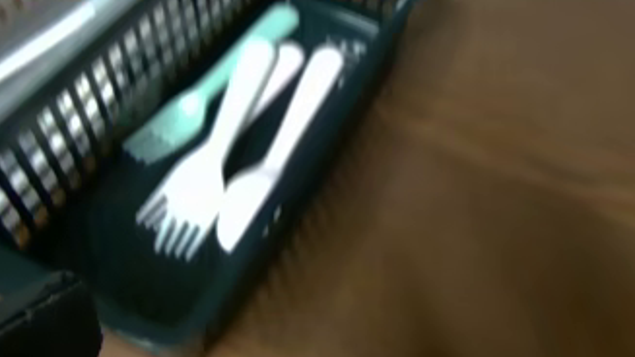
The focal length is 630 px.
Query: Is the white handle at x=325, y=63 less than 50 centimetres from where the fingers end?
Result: yes
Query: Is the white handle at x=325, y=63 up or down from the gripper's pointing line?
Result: down
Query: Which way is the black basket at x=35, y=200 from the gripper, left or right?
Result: left
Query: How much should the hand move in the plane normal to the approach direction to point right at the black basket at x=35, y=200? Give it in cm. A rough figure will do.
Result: 17 centimetres to the left; 10 centimetres down
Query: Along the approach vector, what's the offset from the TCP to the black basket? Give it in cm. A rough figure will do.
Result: 18 centimetres
